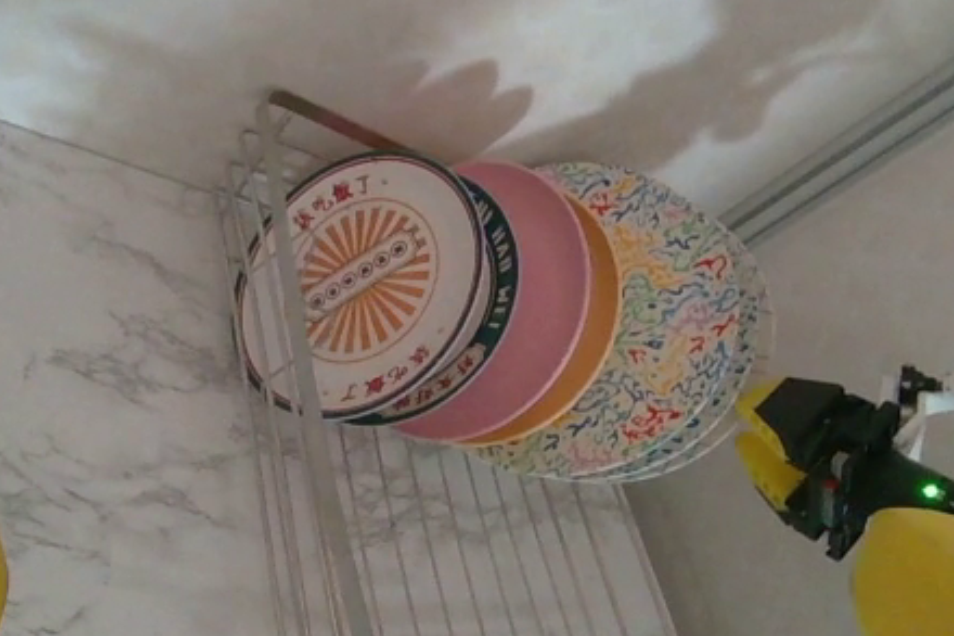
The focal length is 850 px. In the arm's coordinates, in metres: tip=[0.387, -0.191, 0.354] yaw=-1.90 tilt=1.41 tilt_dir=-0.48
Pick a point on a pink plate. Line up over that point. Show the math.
Pink plate: pixel (536, 274)
Where the gripper would land: below the image
Error right in the image ≈ 0.222 m
Error up in the image ≈ 0.342 m
Image right, in the arm's axes = (cos(yaw), sin(yaw)) = (cos(-1.90), sin(-1.90)) = (-0.323, -0.946)
Image up, in the arm's axes = (-sin(yaw), cos(yaw)) = (0.946, -0.323)
Move = error right · image right + error up · image up = 0.222 · (-0.323, -0.946) + 0.342 · (0.946, -0.323) = (0.252, -0.320) m
New position = tip + move = (0.387, -0.191) + (0.252, -0.320) = (0.639, -0.511) m
Distance to move = √(0.252² + (-0.320)²) = 0.407 m
Lined up already (within 0.02 m)? 0.407 ≥ 0.02, so no
